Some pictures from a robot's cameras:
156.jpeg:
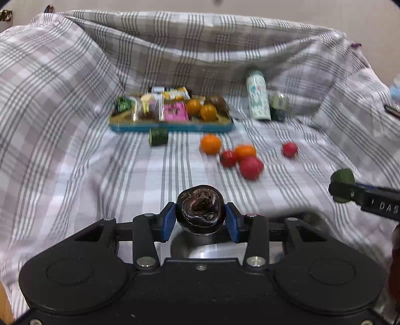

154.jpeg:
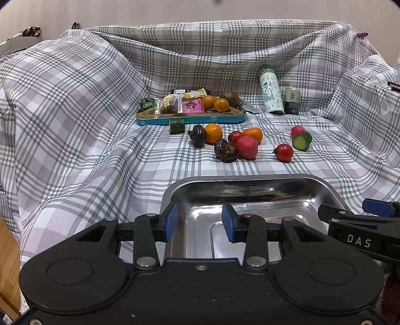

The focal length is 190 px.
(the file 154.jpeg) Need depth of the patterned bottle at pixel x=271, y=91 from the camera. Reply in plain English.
56 centimetres.
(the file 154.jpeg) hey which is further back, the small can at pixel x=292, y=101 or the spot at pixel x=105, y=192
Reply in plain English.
The small can at pixel x=292, y=101 is deeper.
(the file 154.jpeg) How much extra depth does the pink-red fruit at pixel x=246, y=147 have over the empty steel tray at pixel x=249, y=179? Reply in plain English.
Around 6 centimetres, I think.
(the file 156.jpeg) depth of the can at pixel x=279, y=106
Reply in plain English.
It's about 56 centimetres away.
